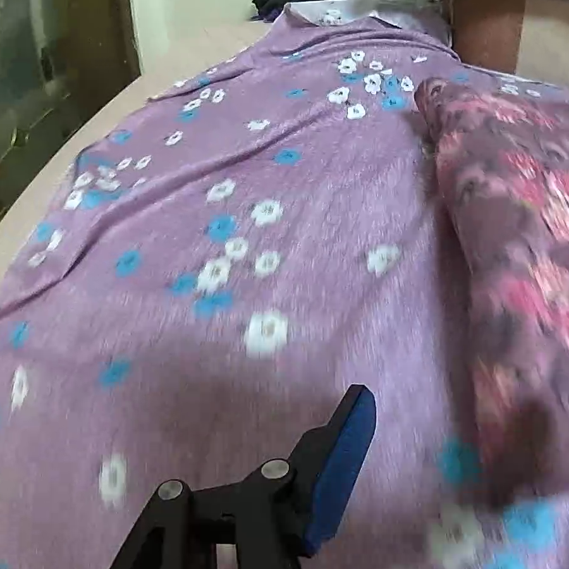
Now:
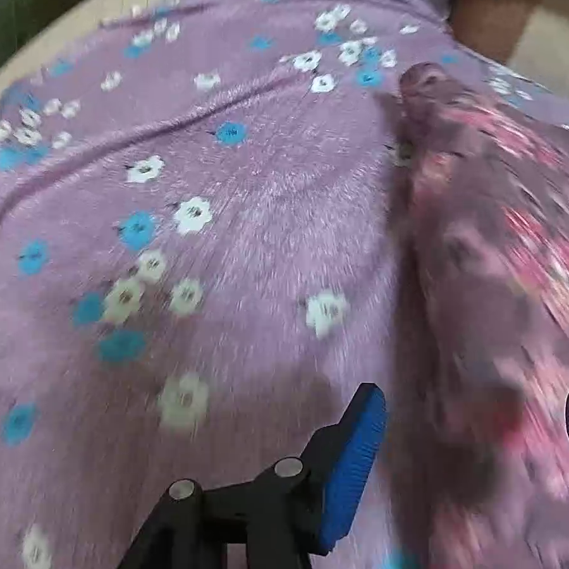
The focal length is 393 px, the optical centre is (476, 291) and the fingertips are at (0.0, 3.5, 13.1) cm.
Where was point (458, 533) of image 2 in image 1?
[491, 389]
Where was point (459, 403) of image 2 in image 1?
[479, 283]
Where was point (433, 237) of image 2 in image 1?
[453, 187]
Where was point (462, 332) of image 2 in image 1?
[477, 237]
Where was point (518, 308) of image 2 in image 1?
[518, 215]
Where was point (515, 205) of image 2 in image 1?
[513, 151]
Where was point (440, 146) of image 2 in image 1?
[450, 130]
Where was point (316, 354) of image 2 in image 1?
[376, 288]
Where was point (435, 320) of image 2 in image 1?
[462, 239]
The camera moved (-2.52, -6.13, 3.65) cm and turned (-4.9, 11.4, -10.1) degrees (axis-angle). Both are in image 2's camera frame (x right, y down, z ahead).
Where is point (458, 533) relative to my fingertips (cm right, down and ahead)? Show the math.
Match in image 1: (491, 389)
Lens distortion: too large to triangulate
Depth ≈ 12.3 cm
Right of the camera ≈ -0.7 cm
Down from the camera ≈ 8.8 cm
Offset = (right, down, depth) − fingertips = (-0.7, 8.8, 12.3) − (0.0, 3.5, 13.1) = (-0.7, 5.3, -0.8) cm
Between the fingers? no
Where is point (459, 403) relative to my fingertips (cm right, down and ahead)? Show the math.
Match in image 1: (479, 283)
Lens distortion: small
With the camera's turn undone = (479, 283) rotated by (4.9, -11.4, 10.1) degrees = (404, 243)
Shift in y = 243 − 403 = -160 px
Pixels from centre = 243 − 291 = -48 px
Depth = (focal length × move down − pixels from centre × move ahead) ÷ shift = (393 × (-6.13) − (-48) × 3.65) ÷ (-160) = (-2409.09 − (-175.2)) ÷ (-160) = -2233.89 ÷ (-160) = 14.0 cm
Right of the camera = (x − centre x) × depth ÷ focal length = (459 − 476) × 14.0 ÷ 393 = -0.6 cm
Down from the camera = (y − centre y) × depth ÷ focal length = (403 − 291) × 14.0 ÷ 393 = 4.0 cm
Offset = (right, down, depth) − fingertips = (-0.6, 4.0, 14.0) − (0.0, 3.5, 13.1) = (-0.6, 0.5, 0.9) cm
Between the fingers? maybe
